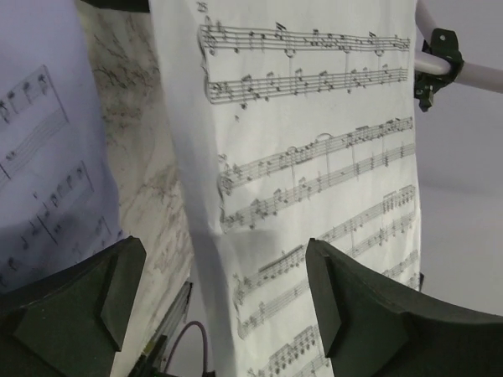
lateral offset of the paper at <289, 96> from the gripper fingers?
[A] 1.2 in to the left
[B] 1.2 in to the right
B
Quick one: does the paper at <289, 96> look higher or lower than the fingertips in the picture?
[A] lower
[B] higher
B
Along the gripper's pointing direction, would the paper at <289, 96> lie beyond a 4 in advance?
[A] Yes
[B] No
B
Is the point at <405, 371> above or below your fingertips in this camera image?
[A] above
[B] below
B
